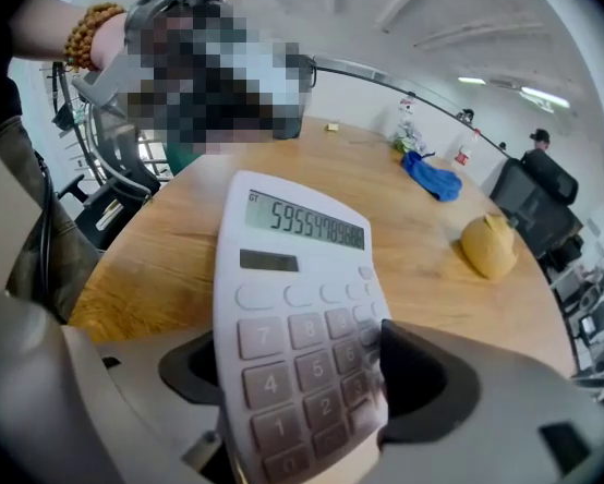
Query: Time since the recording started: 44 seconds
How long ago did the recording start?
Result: The recording started 44 seconds ago.
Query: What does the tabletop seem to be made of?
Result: Wood
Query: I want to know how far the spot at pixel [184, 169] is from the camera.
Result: Approximately 23.5 cm.
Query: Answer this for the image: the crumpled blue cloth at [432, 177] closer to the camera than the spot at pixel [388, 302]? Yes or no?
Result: No.
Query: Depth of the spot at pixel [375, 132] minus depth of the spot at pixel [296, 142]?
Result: Approximately 25.5 cm.
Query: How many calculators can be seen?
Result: One
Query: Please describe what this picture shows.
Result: A gripper holds a white calculator over a wooden table with a blue cloth, a round yellow object and a bottle on it, while a person in a dark cap is visible in the background.
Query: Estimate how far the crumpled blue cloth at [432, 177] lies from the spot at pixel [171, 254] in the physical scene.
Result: Approximately 52.7 cm.
